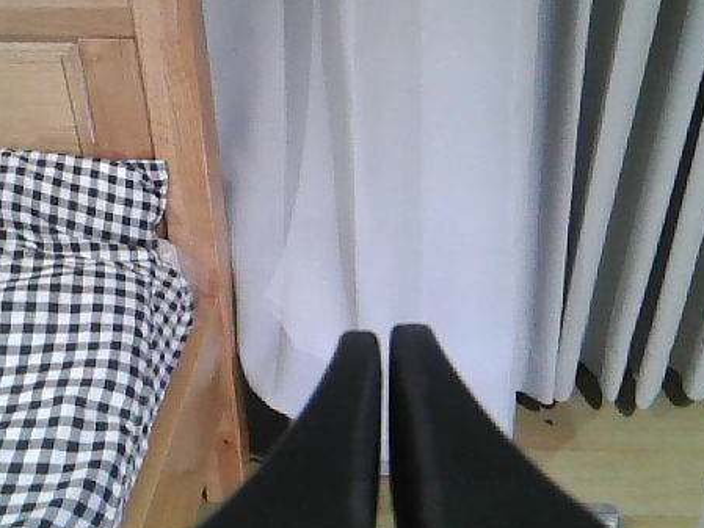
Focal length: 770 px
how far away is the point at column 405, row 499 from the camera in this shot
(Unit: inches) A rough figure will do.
The depth is 4 inches.

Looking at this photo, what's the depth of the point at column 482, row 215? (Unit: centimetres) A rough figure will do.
Close to 103 centimetres.

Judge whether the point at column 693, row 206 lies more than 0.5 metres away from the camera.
yes

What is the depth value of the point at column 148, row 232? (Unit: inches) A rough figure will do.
That's 36 inches.

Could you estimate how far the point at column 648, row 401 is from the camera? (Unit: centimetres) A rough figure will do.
I'd estimate 135 centimetres.

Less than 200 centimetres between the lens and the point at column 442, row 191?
yes

